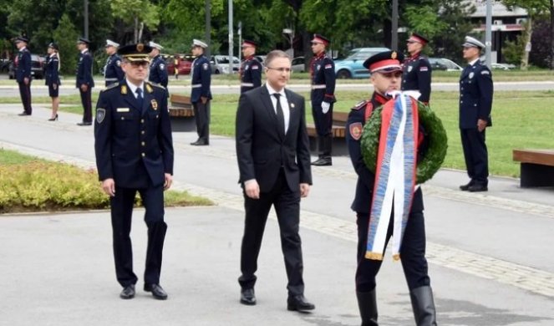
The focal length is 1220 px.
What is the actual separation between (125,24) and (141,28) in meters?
4.12

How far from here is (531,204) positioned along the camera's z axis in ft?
45.9

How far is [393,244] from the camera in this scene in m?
7.09

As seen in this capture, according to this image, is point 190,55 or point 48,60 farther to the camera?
point 190,55

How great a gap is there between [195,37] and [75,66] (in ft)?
49.8

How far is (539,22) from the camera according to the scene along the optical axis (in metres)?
76.2

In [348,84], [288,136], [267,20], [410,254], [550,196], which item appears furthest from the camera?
[267,20]

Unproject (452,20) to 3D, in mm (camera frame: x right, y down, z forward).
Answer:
(10767, -8741, 74812)

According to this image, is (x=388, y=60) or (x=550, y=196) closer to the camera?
(x=388, y=60)

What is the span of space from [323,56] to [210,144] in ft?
14.3

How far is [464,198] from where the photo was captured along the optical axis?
14.5 metres

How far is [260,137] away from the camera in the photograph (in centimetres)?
845

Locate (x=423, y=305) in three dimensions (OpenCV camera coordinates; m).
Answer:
(0.86, 0.83, 7.14)

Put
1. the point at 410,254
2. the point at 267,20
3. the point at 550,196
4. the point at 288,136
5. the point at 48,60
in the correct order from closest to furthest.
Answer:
the point at 410,254
the point at 288,136
the point at 550,196
the point at 48,60
the point at 267,20

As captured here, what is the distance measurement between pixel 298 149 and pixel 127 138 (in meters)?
1.24

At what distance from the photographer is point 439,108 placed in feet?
105

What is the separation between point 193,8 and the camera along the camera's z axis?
7131 centimetres

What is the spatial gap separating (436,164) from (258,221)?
1.86 metres

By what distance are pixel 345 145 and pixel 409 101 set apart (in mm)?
13005

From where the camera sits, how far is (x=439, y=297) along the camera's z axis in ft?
29.2

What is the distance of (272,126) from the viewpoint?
843cm

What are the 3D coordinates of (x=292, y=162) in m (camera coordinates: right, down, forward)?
(0.10, 0.00, 8.48)

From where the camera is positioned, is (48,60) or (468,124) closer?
(468,124)
